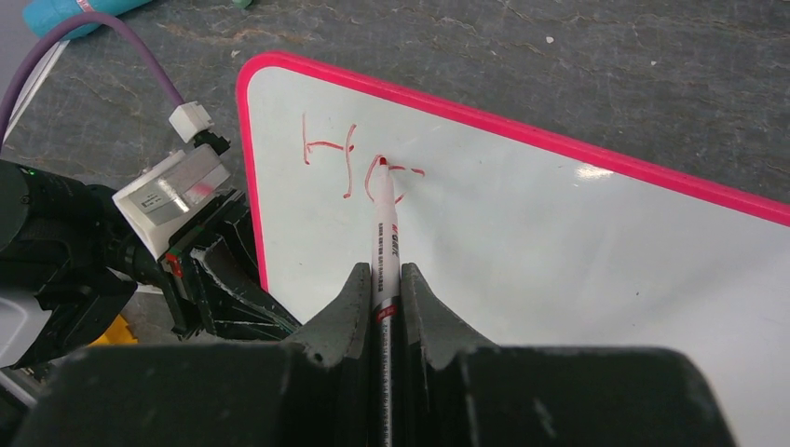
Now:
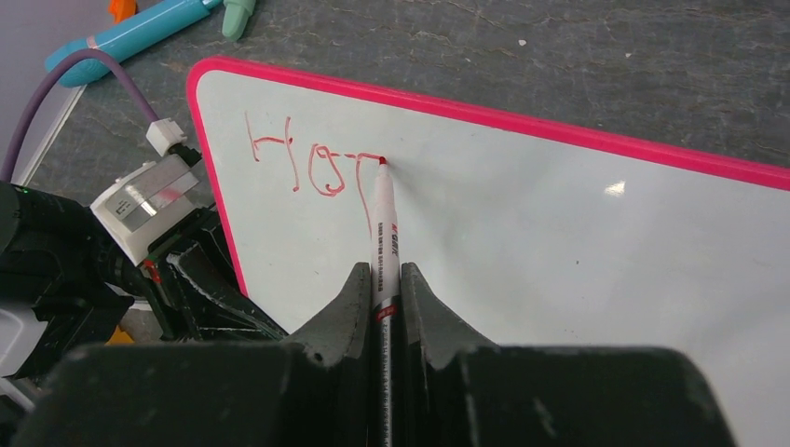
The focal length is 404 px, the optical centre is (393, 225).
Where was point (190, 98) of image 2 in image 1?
[239, 92]
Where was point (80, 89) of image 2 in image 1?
[62, 45]
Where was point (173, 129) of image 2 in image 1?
[201, 114]
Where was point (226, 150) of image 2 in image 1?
[273, 149]
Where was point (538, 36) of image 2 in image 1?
[565, 35]
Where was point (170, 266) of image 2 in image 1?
[194, 261]
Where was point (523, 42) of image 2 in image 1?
[550, 39]
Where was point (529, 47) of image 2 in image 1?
[556, 45]
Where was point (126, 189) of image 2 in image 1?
[158, 183]
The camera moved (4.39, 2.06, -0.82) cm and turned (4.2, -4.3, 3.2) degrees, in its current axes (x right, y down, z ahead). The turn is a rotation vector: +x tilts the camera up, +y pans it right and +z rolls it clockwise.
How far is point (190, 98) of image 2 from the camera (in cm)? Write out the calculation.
Match in image 1: (239, 92)
Lens distortion: small
Corrected for the turn = (239, 92) rotated by (-4.2, 4.3, -3.2) degrees = (270, 135)
Disparity in x = 270 − 190 = 80 px
Pixels from centre = 270 − 393 = -123 px
Depth = (focal length × move right − pixels from centre × move ahead) ÷ disparity = (404 × 4.39 − (-123) × (-0.82)) ÷ 80 = (1773.56 − 100.86) ÷ 80 = 1672.7 ÷ 80 = 20.9 cm
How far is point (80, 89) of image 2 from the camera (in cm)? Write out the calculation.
Match in image 1: (62, 45)
Lens distortion: small
Corrected for the turn = (62, 45) rotated by (-4.2, 4.3, -3.2) degrees = (110, 104)
Disparity in x = 110 − 80 = 30 px
Pixels from centre = 110 − 393 = -283 px
Depth = (focal length × move right − pixels from centre × move ahead) ÷ disparity = (404 × 4.39 − (-283) × (-0.82)) ÷ 30 = (1773.56 − 232.06) ÷ 30 = 1541.5 ÷ 30 = 51.4 cm
